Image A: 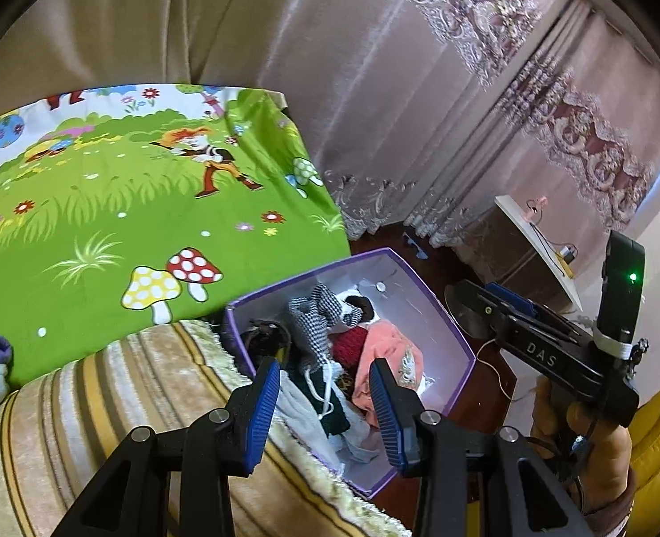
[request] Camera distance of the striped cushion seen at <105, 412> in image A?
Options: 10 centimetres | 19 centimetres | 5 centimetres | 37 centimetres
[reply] 10 centimetres
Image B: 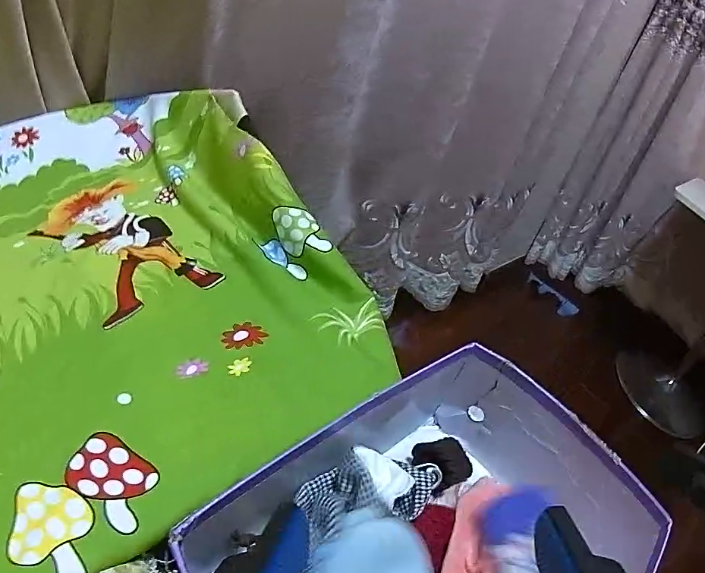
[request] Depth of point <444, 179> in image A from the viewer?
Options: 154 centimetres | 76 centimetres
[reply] 154 centimetres
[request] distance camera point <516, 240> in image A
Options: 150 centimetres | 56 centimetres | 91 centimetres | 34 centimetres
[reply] 150 centimetres
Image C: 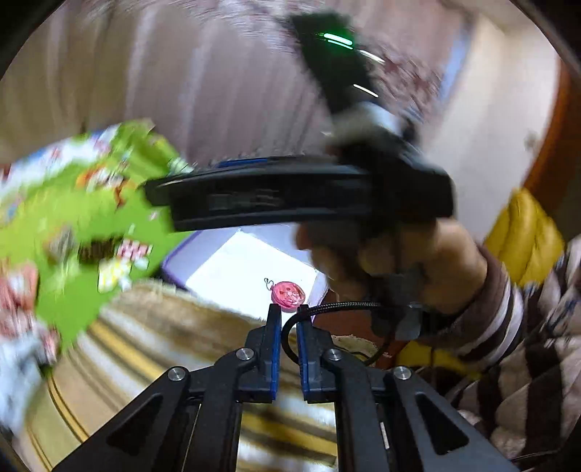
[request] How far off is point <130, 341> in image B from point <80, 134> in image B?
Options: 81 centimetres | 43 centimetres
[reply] 43 centimetres
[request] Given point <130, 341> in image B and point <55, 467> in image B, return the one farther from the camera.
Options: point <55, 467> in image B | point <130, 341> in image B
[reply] point <130, 341> in image B
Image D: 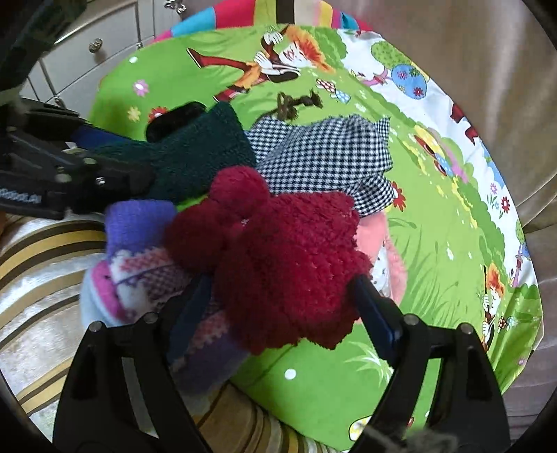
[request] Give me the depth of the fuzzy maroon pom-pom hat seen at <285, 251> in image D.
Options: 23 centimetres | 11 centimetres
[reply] 11 centimetres
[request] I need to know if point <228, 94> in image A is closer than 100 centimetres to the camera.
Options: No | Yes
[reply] Yes
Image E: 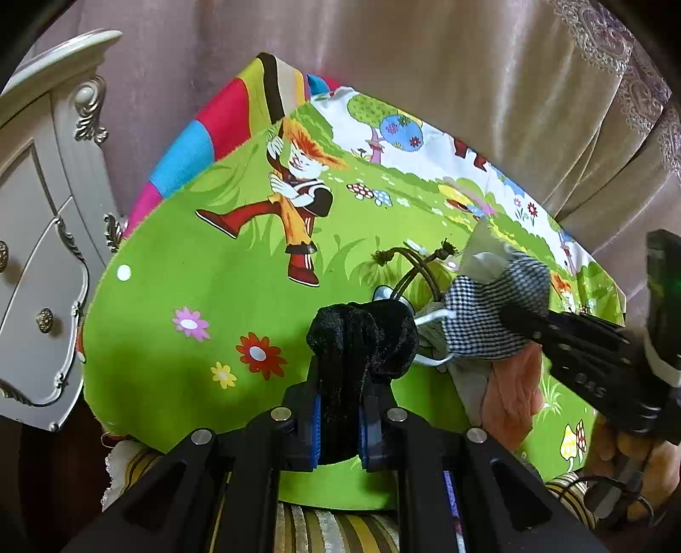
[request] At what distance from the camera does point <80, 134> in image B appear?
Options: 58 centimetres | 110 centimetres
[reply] 58 centimetres
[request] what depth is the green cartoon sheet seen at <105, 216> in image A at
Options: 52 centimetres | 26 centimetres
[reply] 26 centimetres
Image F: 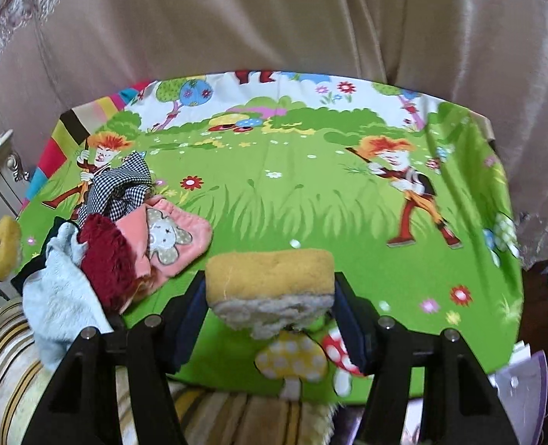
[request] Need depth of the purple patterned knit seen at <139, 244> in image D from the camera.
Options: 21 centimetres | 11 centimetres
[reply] 11 centimetres
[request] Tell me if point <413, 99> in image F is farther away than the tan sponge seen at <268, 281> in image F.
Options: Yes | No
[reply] Yes
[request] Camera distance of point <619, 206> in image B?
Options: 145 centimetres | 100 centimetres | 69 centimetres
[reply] 145 centimetres
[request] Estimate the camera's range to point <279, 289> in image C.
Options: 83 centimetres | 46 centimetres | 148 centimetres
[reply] 46 centimetres
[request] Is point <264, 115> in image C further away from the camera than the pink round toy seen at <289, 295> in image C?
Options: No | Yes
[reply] Yes
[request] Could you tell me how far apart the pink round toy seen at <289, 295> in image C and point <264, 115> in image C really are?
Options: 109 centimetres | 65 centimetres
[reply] 109 centimetres
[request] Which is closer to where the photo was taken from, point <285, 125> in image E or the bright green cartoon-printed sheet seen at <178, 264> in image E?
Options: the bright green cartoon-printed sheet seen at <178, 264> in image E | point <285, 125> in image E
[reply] the bright green cartoon-printed sheet seen at <178, 264> in image E
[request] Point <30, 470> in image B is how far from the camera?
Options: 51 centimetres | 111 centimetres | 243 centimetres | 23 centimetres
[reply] 23 centimetres
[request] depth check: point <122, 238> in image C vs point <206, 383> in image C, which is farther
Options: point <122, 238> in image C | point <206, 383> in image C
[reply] point <122, 238> in image C
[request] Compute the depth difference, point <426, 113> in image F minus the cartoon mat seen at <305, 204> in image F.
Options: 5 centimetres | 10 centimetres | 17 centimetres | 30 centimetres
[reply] 10 centimetres
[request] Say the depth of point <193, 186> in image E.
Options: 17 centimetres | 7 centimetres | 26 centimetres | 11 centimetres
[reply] 17 centimetres
